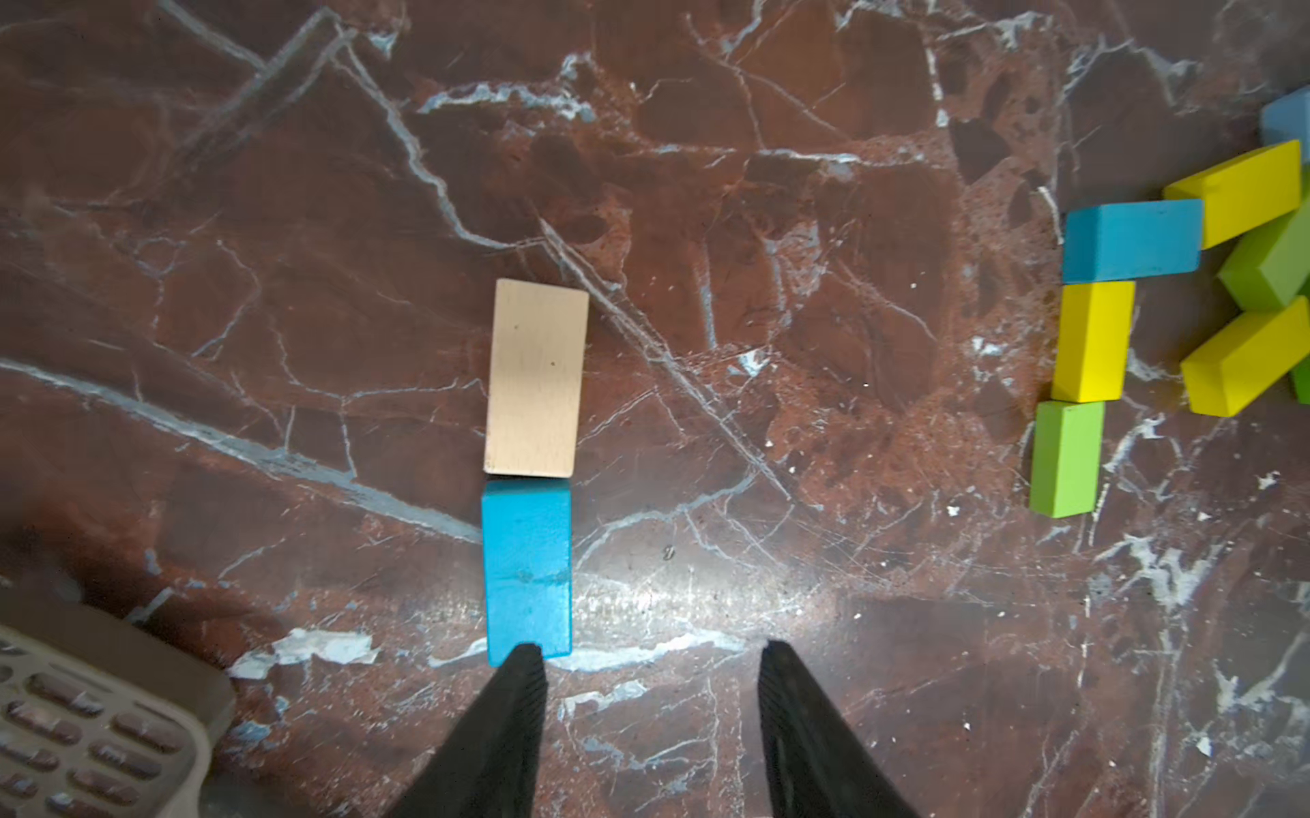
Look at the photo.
To grasp the plain tan block at (x=539, y=330), the gripper must open about 0.03 m.
The distance from the plain tan block at (x=539, y=330) to the teal-blue block at (x=525, y=506) is 0.06 m.
Measured end to end, the plain tan block at (x=539, y=330) is approximately 0.06 m.
